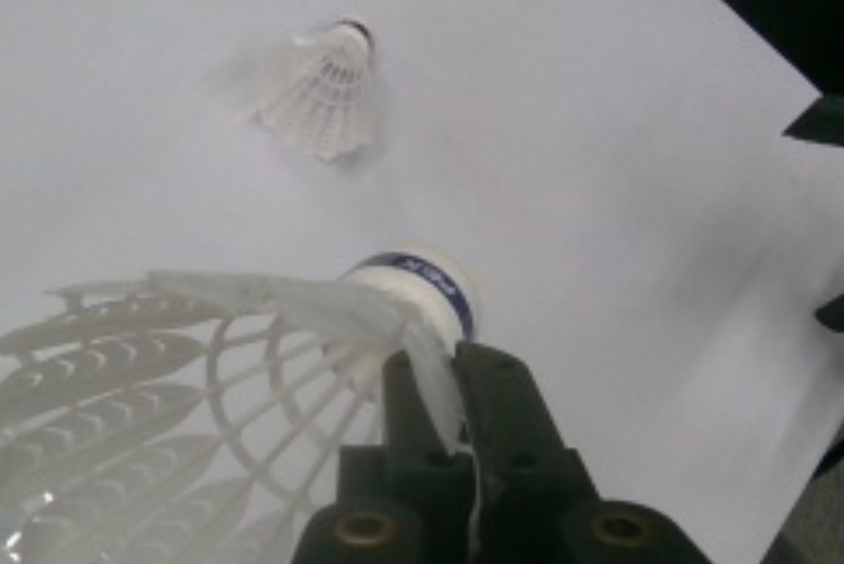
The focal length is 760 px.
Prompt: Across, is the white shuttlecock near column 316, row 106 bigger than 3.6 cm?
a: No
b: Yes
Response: b

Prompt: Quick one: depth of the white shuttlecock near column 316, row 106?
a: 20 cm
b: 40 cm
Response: b

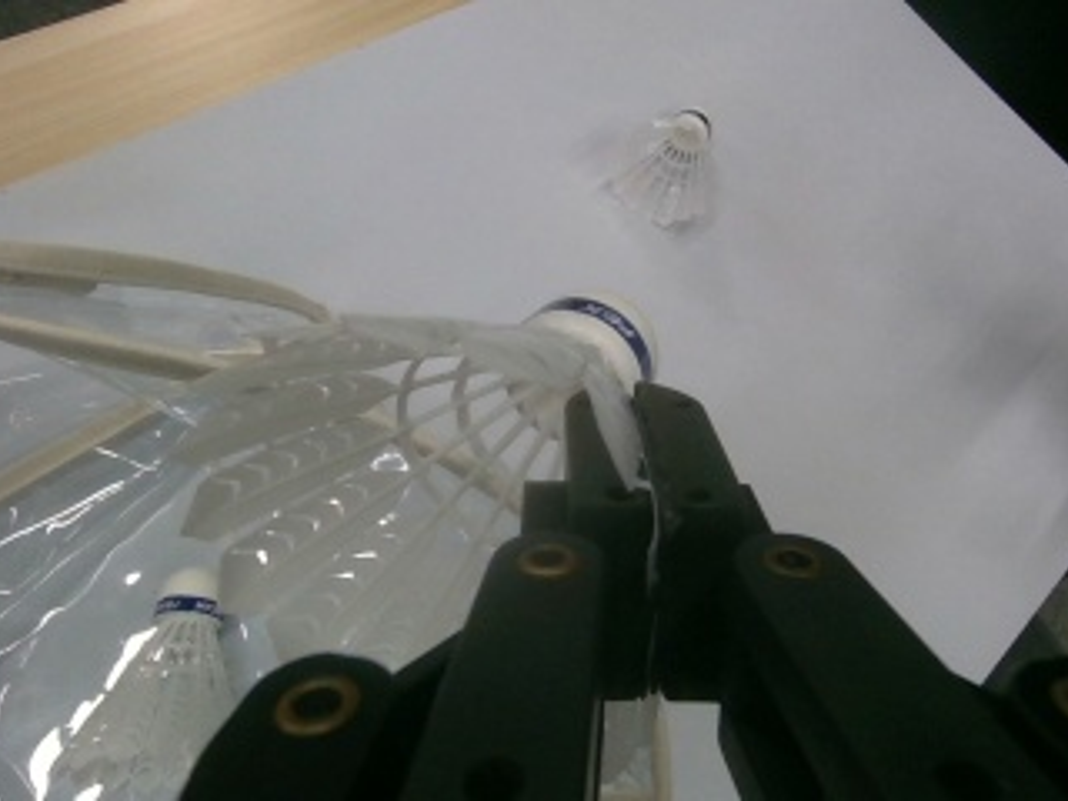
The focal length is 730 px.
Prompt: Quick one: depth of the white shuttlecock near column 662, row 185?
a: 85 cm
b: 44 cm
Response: b

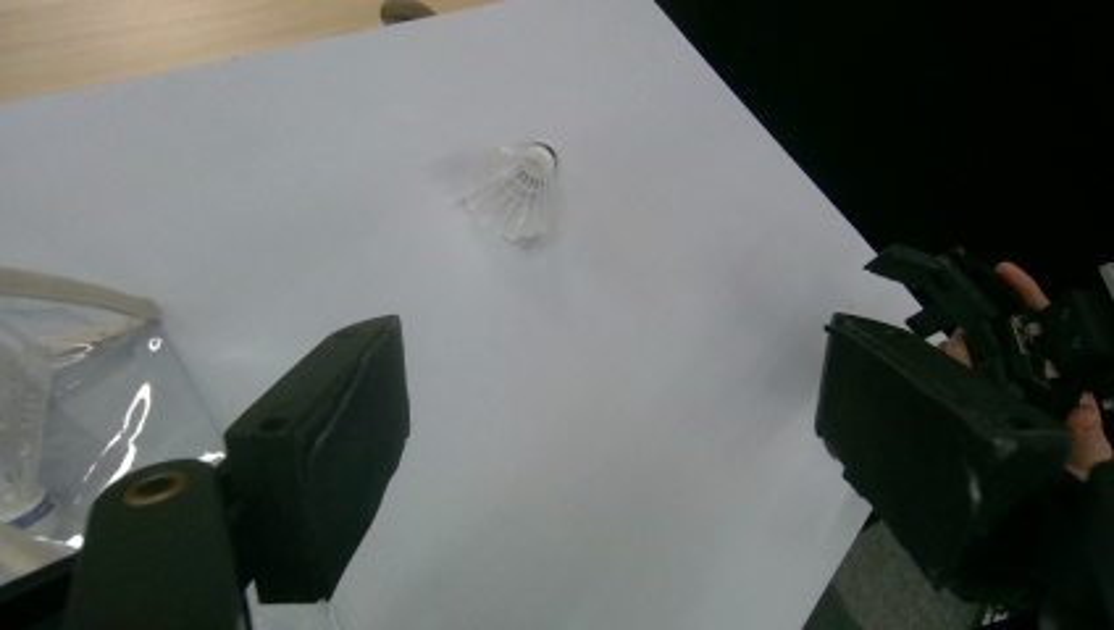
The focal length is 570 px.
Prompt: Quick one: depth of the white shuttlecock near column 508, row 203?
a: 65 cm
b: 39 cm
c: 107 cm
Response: b

